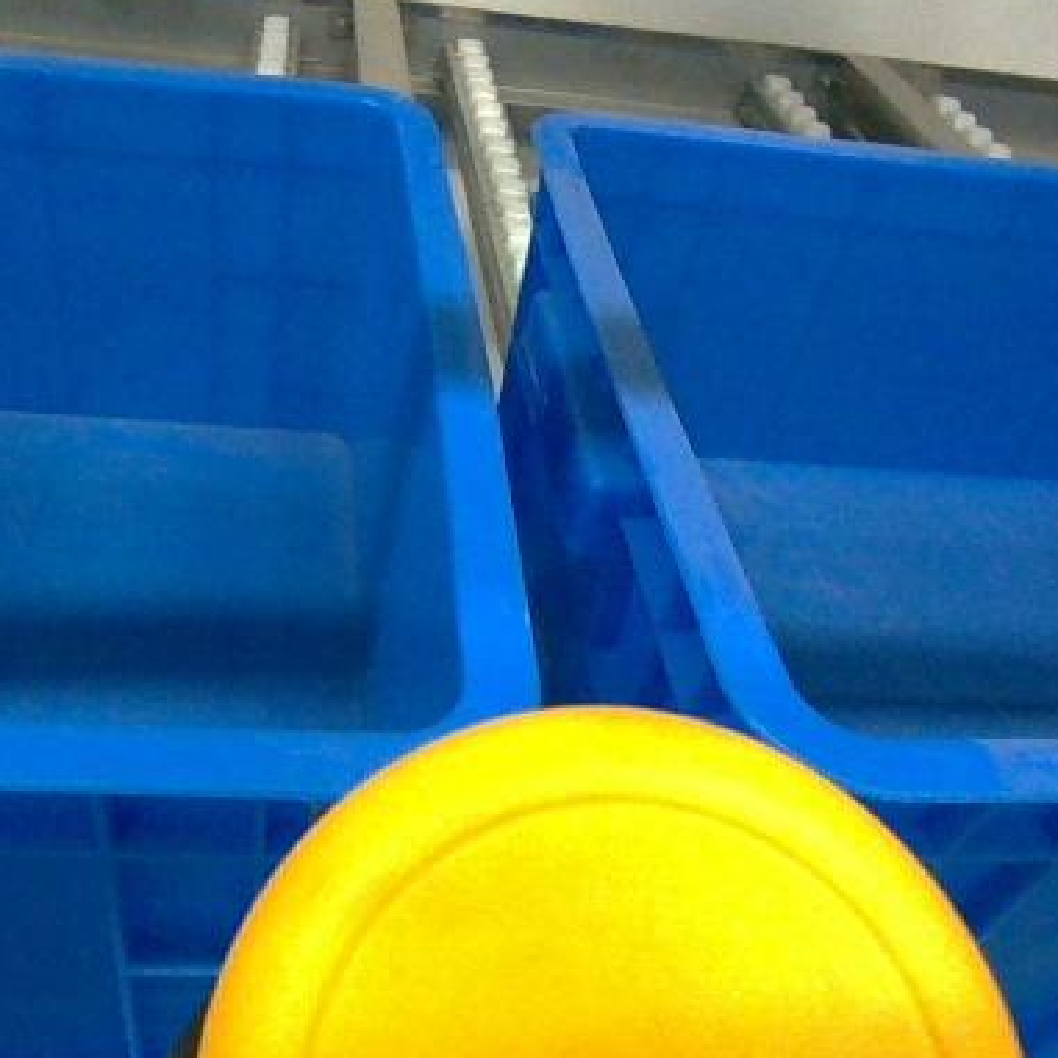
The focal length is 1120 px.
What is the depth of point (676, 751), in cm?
8.2
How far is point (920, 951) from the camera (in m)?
0.075
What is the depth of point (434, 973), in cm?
7.4
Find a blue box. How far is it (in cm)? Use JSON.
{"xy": [9, 515], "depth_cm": 46.0}
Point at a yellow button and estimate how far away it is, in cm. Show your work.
Location: (595, 987)
Endpoints: (220, 983), (992, 983)
Size in pixels = 992 − 220 = 772 px
Actual size ≈ 5.3 cm
Distance from the camera = focal length × actual size / size in pixels = 1120 × 5.3 / 772 = 7.7 cm
